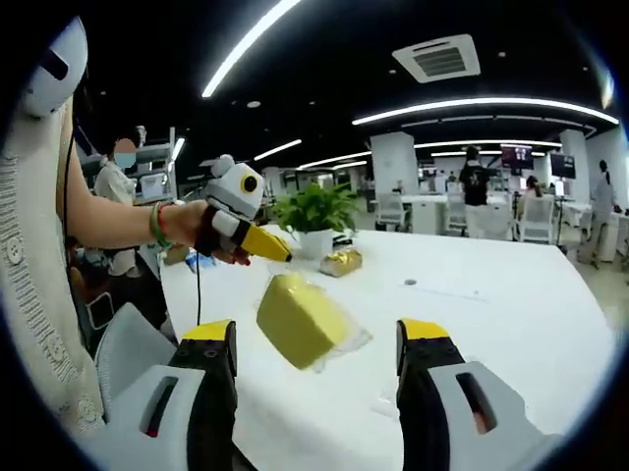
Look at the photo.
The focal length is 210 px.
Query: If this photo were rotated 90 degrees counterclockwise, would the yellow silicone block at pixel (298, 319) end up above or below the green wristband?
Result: above
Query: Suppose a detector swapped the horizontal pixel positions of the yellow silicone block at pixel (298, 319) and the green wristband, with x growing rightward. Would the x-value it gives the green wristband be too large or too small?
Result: too large
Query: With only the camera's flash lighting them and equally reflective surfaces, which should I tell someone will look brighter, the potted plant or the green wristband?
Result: the green wristband
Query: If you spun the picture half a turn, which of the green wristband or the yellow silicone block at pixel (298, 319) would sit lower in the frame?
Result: the green wristband
